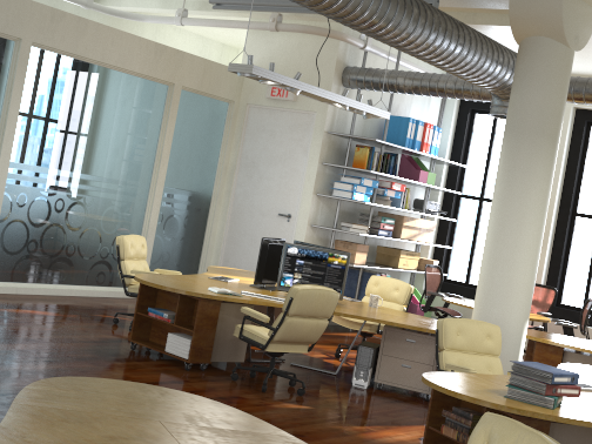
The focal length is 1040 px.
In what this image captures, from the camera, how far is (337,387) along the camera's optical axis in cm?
1060

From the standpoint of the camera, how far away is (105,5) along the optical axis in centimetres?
1657

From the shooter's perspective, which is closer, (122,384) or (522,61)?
(122,384)

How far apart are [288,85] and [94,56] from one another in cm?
338

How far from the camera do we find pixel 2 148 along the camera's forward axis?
11.9 metres

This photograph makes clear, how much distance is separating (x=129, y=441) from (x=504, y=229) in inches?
272

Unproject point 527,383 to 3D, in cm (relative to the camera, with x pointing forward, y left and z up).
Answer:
(709, -147, -103)

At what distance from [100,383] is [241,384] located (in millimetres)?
4835

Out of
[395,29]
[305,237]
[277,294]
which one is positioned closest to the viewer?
[395,29]

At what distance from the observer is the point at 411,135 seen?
16058 mm

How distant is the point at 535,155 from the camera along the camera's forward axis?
10293mm

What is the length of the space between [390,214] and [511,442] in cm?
1189

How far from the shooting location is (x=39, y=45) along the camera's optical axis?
477 inches

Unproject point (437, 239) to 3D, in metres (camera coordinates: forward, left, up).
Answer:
(18.11, -2.34, -0.27)

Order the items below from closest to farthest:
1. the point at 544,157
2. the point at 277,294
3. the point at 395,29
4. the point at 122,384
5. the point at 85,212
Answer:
the point at 122,384 → the point at 395,29 → the point at 544,157 → the point at 277,294 → the point at 85,212

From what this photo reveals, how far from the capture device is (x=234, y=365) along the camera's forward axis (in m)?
10.6

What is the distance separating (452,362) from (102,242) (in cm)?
620

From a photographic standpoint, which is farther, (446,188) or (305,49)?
(446,188)

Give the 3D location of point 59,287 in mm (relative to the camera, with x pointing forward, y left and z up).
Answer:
(13123, 3018, -840)

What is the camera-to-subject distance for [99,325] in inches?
446

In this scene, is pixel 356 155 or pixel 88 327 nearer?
pixel 88 327

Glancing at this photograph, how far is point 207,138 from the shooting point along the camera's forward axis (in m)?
15.3

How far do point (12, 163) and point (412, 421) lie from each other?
5.61 m
